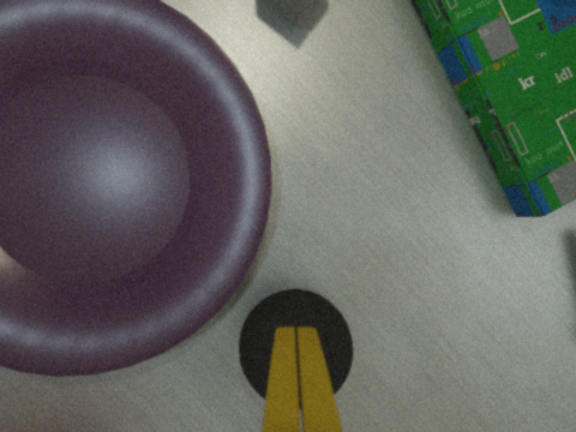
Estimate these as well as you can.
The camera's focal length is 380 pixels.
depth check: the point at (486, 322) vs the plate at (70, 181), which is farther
the point at (486, 322)
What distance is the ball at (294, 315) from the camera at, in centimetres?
13.1 cm
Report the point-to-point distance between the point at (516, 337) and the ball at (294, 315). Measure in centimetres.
11.6 cm
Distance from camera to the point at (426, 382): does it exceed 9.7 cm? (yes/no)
yes
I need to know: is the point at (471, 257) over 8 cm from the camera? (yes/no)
yes
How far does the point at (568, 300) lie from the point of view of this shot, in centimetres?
18.5 cm
